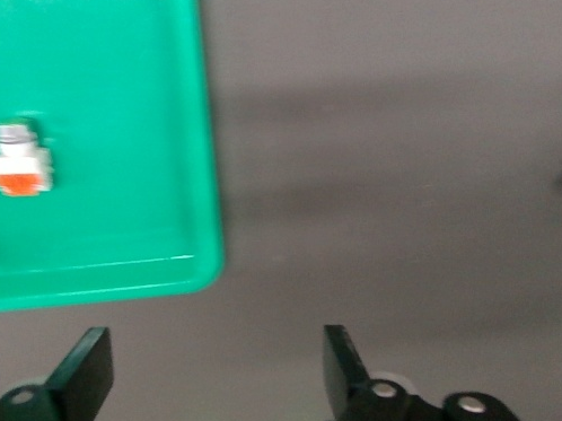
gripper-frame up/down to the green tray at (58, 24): up: 7.2 inches
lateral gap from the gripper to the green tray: left: 5.6 inches
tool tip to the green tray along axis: 8.0 inches
